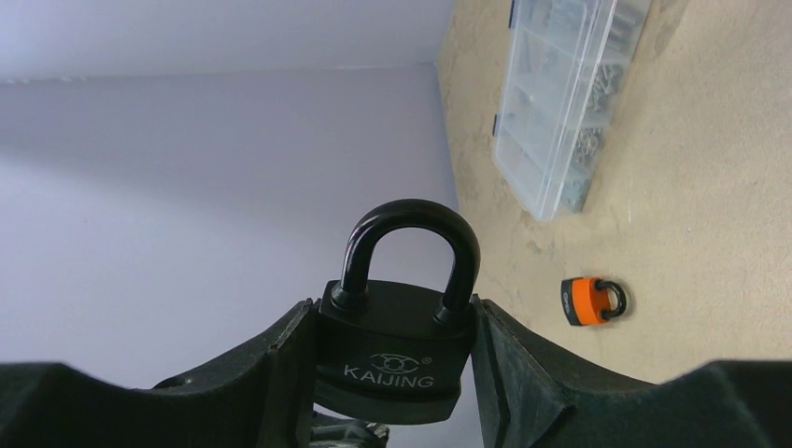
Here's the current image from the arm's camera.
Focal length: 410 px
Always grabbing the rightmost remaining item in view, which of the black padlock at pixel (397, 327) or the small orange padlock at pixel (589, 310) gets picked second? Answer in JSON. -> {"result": "the black padlock"}
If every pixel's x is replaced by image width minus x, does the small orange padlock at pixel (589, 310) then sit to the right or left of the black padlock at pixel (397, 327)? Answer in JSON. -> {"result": "left"}
